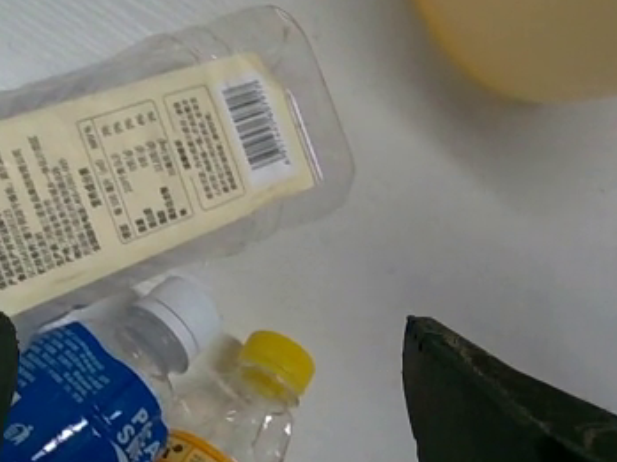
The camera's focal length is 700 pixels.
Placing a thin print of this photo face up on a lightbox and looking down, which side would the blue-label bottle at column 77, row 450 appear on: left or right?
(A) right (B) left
(B) left
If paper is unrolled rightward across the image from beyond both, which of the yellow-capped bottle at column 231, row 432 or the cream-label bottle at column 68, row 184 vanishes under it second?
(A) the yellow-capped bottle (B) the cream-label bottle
(A) the yellow-capped bottle
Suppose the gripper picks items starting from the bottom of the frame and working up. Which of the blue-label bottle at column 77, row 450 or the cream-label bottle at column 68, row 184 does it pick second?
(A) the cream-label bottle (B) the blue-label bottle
(A) the cream-label bottle
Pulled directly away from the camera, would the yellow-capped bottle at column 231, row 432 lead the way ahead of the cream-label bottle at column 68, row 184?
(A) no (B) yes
(B) yes
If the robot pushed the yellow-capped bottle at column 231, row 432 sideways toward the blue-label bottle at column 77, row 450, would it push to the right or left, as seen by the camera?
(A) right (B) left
(B) left
